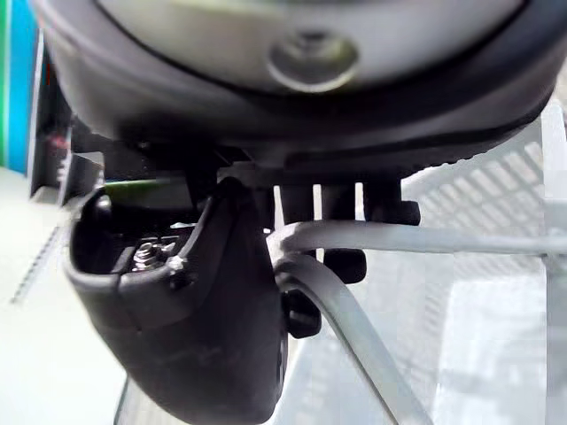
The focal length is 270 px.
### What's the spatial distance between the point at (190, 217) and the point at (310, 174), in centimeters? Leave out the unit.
3.6

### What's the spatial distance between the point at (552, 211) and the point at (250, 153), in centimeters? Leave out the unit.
22.9

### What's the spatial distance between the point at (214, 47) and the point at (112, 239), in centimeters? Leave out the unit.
4.7

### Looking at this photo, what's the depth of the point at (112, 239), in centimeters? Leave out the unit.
6.1

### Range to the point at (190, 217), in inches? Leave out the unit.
2.4

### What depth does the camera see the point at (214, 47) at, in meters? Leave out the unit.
0.042

